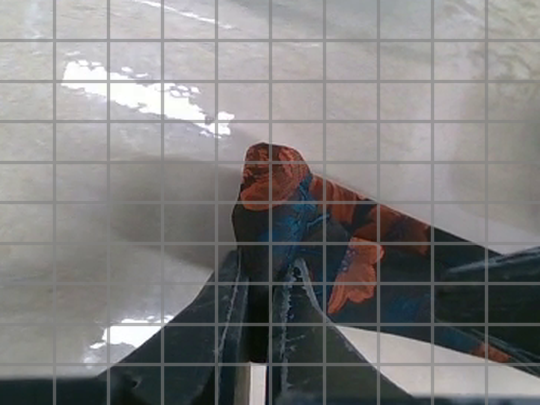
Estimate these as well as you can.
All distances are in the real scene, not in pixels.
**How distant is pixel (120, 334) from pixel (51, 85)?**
Just about 3.1 in.

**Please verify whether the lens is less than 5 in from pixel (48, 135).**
no

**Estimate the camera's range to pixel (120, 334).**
Estimated at 7.4 in.

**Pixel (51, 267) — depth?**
About 6.9 in from the camera.

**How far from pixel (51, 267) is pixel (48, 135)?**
1.5 in or so.

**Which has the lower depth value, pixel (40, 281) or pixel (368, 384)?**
Pixel (368, 384) is closer.

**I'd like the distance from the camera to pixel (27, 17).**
6.5 in.

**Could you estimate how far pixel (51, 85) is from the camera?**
That's 6.7 in.

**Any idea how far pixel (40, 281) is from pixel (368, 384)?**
They're about 6.3 in apart.

